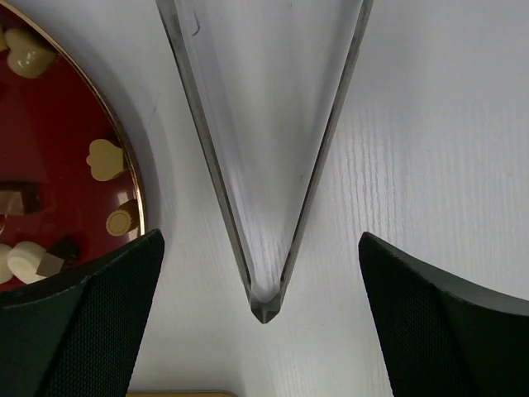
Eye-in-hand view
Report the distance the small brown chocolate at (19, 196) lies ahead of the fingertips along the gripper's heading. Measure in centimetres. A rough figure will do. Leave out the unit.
6
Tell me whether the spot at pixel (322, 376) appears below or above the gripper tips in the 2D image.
below
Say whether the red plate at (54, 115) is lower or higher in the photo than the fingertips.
higher
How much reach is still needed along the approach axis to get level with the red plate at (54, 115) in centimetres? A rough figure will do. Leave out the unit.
10
